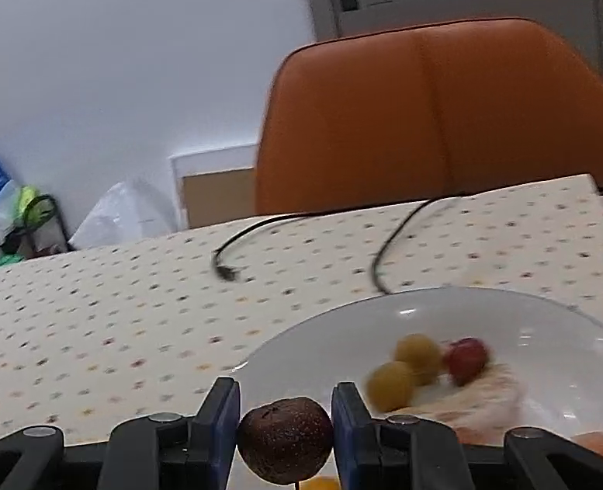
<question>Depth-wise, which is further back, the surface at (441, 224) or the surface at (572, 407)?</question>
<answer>The surface at (441, 224)</answer>
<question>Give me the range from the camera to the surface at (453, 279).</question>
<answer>40.3 centimeters</answer>
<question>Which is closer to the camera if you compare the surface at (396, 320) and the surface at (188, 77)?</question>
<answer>The surface at (396, 320)</answer>
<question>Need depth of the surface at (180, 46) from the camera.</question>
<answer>167.8 centimeters</answer>
